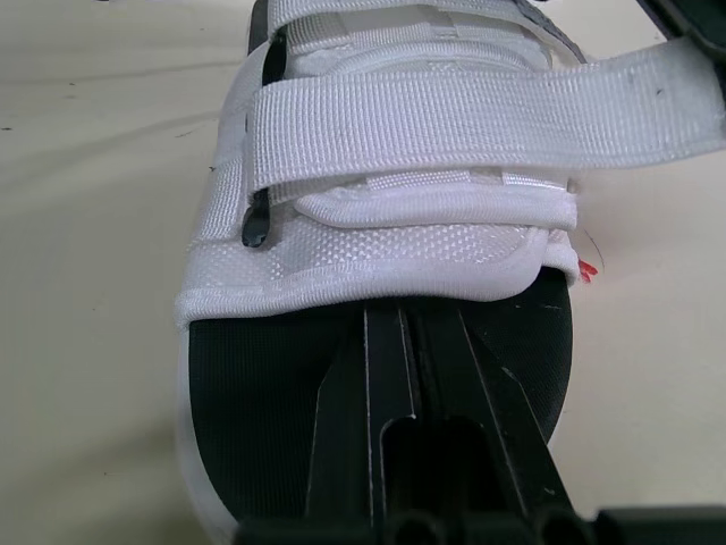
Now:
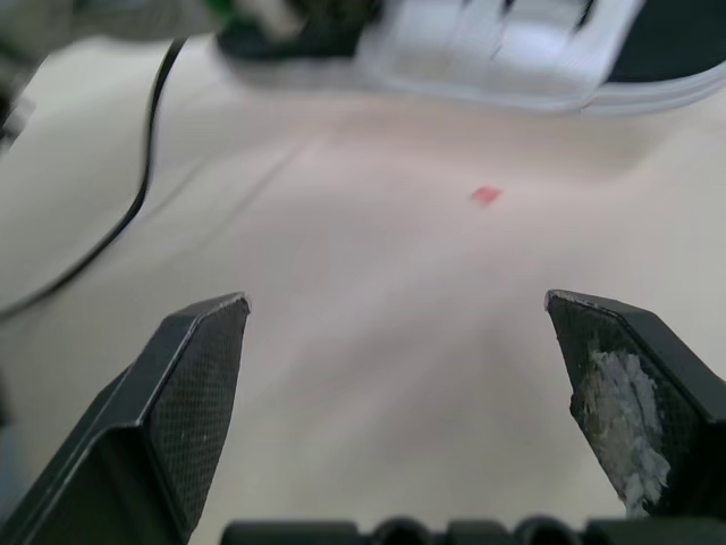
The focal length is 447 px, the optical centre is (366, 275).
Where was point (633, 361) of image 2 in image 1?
on the gripper
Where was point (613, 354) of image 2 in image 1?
on the gripper
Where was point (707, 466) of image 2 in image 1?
on the gripper
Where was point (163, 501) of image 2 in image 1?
on the gripper
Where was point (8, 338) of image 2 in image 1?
out of view
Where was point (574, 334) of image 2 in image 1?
on the gripper
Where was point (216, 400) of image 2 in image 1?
on the gripper
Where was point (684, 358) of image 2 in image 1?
on the gripper
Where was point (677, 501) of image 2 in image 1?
on the gripper
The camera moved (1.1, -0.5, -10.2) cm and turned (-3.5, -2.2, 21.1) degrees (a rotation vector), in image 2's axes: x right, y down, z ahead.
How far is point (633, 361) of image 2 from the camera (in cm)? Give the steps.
In image 1: it moves with the camera, so can't triangulate
Depth by eye ≈ 7.1 cm
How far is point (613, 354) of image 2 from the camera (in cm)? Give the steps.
In image 1: it moves with the camera, so can't triangulate
Depth by eye ≈ 7.6 cm
